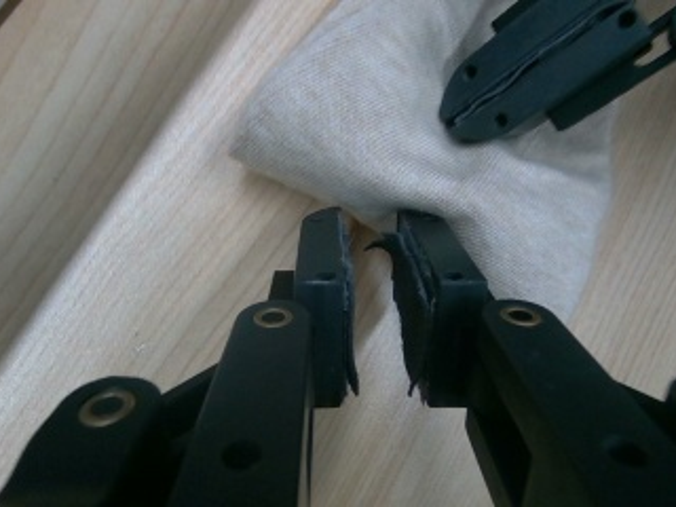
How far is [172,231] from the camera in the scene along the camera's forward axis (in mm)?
110

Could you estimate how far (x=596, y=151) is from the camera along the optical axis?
10.9 centimetres

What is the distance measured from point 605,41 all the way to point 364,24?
0.151ft

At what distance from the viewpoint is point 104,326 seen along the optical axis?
10.5cm

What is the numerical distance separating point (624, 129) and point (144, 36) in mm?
137

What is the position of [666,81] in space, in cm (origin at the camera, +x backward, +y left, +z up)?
(-14.1, -10.2, 5.4)

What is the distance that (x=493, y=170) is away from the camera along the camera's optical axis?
0.10 meters

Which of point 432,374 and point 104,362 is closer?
point 432,374

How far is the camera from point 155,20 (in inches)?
4.54

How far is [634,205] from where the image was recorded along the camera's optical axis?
0.440ft

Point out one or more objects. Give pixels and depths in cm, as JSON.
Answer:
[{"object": "plain beige cloth", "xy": [440, 136], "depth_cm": 9.8}]

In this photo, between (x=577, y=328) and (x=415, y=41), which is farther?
(x=577, y=328)

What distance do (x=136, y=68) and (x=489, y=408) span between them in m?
0.11

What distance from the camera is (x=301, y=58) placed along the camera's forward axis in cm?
9.2

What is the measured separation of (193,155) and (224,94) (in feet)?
0.06

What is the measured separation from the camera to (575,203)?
10.3 centimetres

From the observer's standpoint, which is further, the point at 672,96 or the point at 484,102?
the point at 672,96

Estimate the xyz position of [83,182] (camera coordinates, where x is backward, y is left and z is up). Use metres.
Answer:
(-0.108, 0.060, 0.017)
